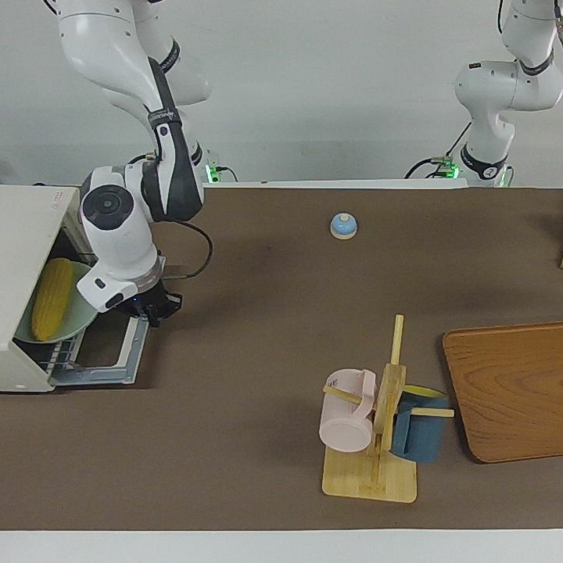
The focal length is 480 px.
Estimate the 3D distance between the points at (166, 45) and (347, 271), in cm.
61.8
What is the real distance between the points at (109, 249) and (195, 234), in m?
0.461
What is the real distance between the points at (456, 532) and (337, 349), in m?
0.383
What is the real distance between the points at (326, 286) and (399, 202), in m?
0.321
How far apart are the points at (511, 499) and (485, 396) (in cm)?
18.2
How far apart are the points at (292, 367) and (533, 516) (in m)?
0.491
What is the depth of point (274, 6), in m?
1.472
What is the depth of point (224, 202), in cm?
121.3
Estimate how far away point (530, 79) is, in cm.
108.9
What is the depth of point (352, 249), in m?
1.133
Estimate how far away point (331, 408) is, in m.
0.700
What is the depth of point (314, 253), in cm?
111.9
